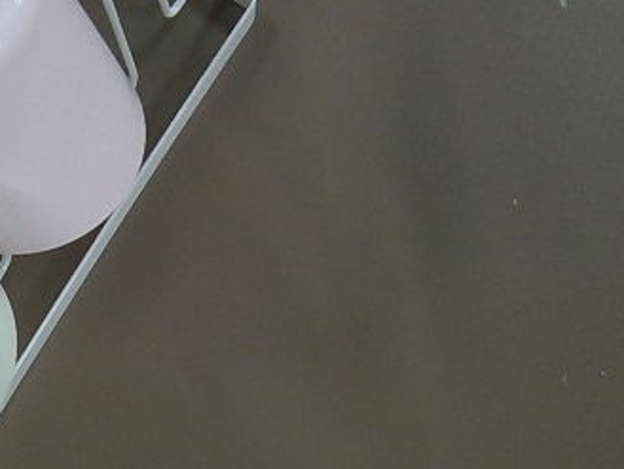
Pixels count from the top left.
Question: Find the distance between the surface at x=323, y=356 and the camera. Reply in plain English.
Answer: As far as I can tell, the surface at x=323, y=356 is 34.4 centimeters from the camera.

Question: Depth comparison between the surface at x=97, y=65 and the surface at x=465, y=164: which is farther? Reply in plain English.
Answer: Between the surface at x=465, y=164 and the surface at x=97, y=65, the one that lies farther from the camera is the surface at x=465, y=164.

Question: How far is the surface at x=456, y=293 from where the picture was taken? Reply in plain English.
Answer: The distance from the camera to the surface at x=456, y=293 comes out to 35.7 centimeters.

